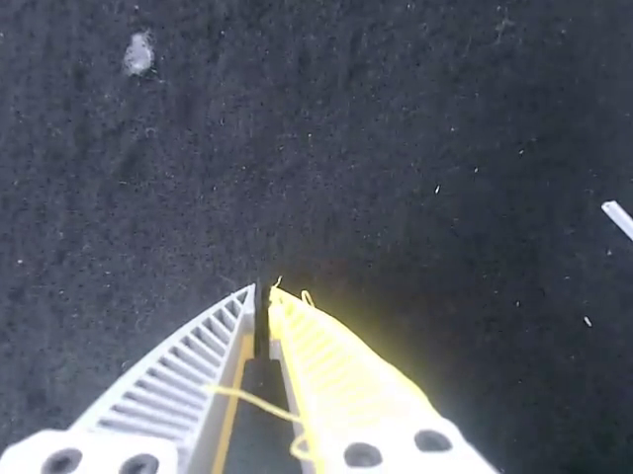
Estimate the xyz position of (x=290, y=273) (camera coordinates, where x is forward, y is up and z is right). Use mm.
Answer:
(142, -13, -4)

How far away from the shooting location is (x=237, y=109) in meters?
0.147

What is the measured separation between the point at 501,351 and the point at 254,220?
86 mm

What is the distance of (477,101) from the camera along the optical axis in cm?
14.3

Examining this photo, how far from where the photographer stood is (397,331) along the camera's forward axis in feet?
0.455

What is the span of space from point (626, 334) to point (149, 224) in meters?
0.151

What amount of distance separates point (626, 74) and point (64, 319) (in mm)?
194

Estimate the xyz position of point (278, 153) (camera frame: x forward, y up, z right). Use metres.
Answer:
(0.145, 0.025, -0.008)

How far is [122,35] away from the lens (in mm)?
151

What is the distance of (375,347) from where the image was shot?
13.8 centimetres

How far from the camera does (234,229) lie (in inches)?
5.64

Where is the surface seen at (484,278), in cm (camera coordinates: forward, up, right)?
(13.9, -1.5, 5.6)

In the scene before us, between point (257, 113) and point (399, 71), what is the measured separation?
1.87 inches

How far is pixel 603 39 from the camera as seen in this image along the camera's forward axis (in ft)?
0.468

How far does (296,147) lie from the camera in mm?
145

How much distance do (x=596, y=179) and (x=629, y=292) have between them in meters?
0.036

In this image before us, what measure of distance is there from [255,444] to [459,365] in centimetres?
6.7

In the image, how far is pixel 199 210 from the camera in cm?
14.4
